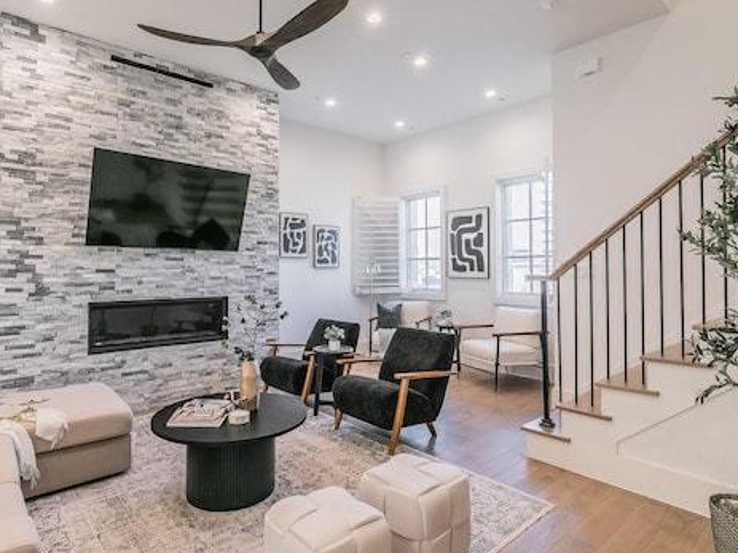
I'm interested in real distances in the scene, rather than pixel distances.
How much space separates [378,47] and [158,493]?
4.13 meters

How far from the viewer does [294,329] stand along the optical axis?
654 centimetres

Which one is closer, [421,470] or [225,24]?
[421,470]

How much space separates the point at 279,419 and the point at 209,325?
2.41 m

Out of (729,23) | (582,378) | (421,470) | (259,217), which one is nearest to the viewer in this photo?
(421,470)

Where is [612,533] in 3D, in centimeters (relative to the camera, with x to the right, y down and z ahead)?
(128, 136, 260)

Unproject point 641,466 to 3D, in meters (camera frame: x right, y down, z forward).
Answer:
(1.66, 1.17, 3.01)

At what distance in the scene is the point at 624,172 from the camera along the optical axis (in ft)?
13.8

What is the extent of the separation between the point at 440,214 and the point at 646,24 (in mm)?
3558

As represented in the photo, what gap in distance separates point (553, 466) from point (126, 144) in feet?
15.0

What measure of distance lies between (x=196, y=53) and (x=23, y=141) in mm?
1778

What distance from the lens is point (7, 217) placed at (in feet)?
11.7

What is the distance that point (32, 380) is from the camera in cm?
372

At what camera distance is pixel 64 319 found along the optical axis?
152 inches

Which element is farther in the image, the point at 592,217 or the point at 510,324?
the point at 510,324

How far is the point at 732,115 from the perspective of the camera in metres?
3.71

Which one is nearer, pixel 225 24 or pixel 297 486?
pixel 297 486

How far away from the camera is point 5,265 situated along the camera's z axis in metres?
3.55

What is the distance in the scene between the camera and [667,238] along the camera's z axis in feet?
13.0

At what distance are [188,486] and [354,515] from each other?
4.41 feet

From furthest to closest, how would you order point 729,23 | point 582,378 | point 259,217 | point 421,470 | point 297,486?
point 259,217 > point 582,378 > point 729,23 > point 297,486 > point 421,470

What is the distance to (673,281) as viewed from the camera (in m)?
3.93

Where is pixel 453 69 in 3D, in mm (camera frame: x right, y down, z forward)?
(886, -2232, 4919)
